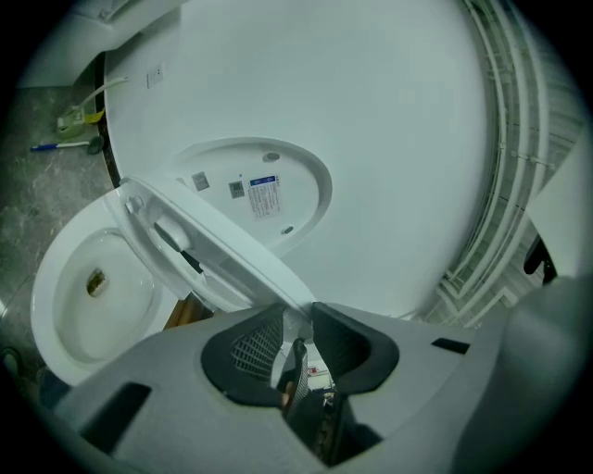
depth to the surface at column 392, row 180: 50.6 cm
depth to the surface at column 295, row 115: 35.1 cm
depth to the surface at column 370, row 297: 97.9 cm
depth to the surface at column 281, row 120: 35.5 cm
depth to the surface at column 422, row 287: 112.5 cm
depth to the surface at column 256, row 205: 44.4 cm
